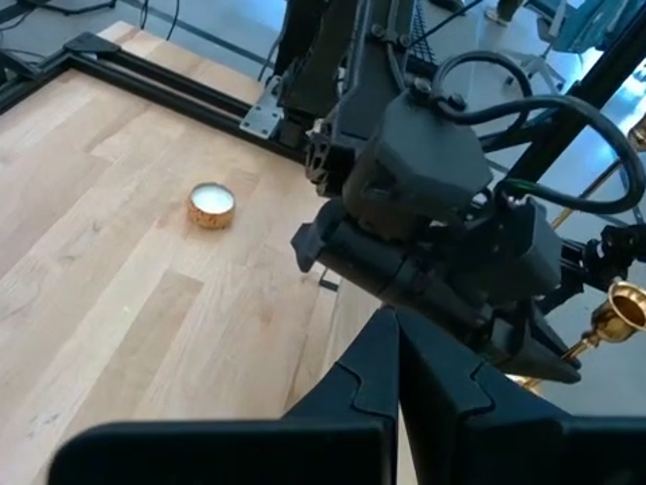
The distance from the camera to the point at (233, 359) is 19.7 in.
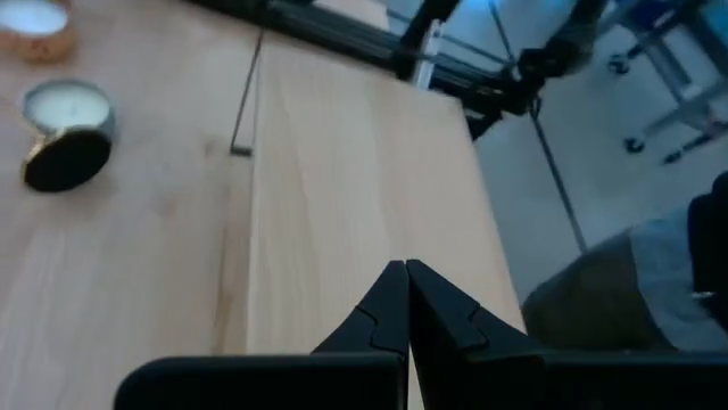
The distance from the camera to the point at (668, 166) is 127.0 in.
